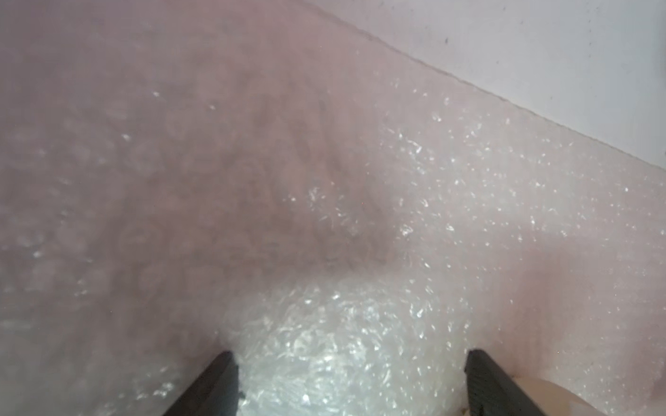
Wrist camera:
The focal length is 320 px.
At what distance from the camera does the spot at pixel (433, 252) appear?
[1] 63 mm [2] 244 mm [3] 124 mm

3

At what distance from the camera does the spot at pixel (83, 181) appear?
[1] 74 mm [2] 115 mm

1

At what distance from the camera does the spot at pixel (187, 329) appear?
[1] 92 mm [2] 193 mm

1

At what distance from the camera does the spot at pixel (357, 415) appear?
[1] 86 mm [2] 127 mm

2

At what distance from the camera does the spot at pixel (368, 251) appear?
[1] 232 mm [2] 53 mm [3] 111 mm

3

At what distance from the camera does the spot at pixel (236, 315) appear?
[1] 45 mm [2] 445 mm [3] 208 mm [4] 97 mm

4

